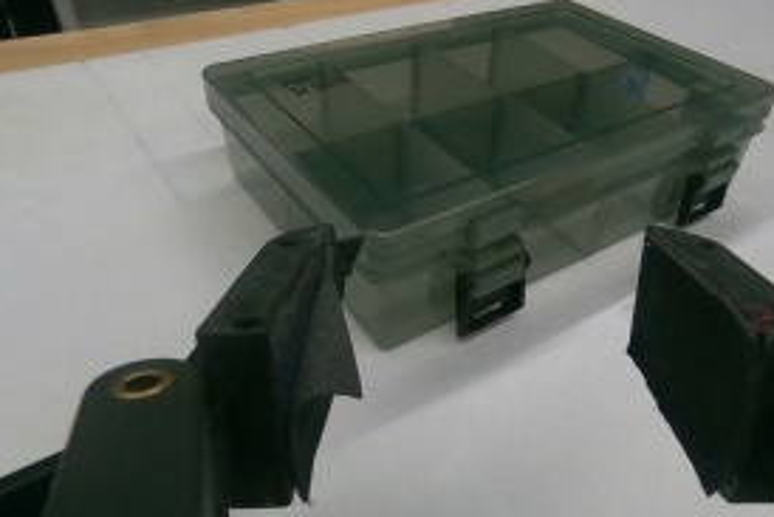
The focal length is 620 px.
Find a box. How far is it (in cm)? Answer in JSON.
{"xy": [490, 139], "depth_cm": 26.1}
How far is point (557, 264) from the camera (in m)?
0.23
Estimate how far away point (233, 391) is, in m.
0.08
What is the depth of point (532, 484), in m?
0.17
